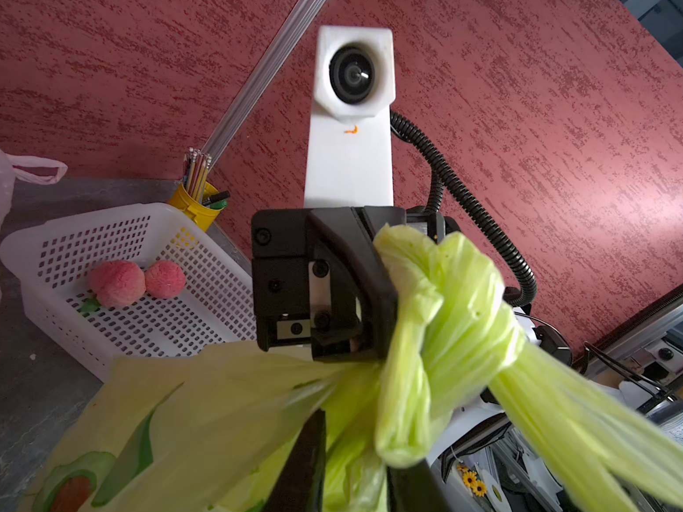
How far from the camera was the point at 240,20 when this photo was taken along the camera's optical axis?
601 mm

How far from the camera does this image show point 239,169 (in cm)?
83.6

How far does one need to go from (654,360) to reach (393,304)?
34.98 inches

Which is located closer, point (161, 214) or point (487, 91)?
point (161, 214)

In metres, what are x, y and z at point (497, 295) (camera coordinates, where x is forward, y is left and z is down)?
(0.068, -0.037, 0.008)

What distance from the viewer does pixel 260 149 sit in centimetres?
80.9

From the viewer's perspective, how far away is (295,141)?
77.7cm

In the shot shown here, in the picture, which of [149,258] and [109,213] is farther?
[149,258]

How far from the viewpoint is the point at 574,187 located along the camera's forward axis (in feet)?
2.049

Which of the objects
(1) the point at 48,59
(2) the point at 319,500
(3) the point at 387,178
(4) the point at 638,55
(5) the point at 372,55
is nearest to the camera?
(2) the point at 319,500

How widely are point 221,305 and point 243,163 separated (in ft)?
1.362

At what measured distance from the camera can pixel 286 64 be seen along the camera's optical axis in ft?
2.443

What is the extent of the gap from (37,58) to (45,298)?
326 mm

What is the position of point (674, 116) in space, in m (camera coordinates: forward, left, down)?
(0.554, -0.664, -0.261)

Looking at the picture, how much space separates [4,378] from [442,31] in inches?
34.80

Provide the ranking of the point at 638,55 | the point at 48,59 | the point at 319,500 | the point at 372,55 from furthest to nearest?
1. the point at 638,55
2. the point at 48,59
3. the point at 372,55
4. the point at 319,500

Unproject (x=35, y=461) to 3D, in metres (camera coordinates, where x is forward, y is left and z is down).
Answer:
(0.316, 0.308, 0.194)

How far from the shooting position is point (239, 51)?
66.0 centimetres

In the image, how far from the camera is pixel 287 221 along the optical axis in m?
0.135

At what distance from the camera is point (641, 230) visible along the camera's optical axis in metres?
0.605

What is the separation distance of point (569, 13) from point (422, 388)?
831 millimetres

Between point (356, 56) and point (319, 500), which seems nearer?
point (319, 500)

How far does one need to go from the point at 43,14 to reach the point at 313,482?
0.593 metres
